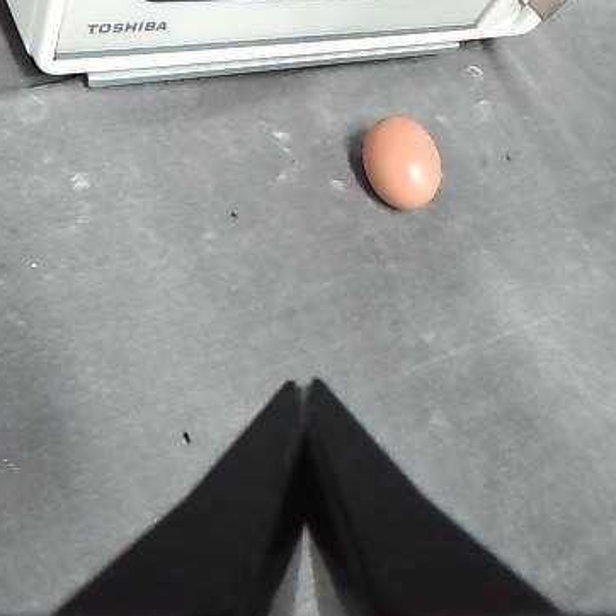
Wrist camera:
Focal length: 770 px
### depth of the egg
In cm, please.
roughly 45.2 cm

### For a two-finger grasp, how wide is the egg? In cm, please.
roughly 4.6 cm

